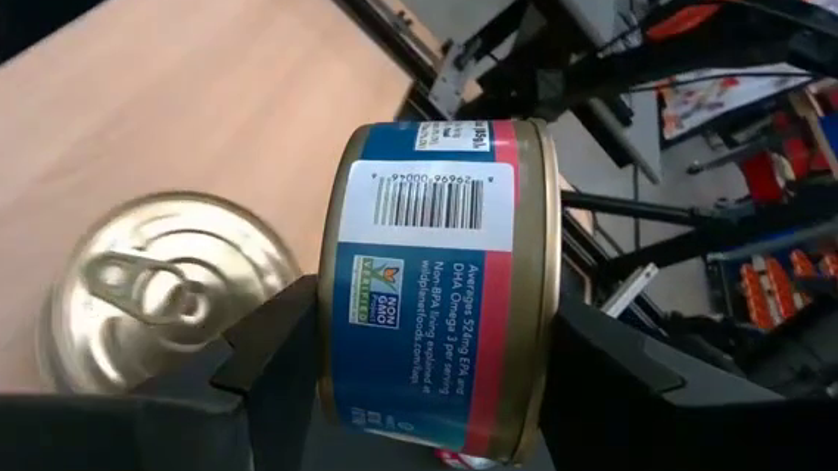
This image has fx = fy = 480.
The true width of the held tin is 4.3 cm.
From one end to the other, the held tin is roughly 6.9 cm.
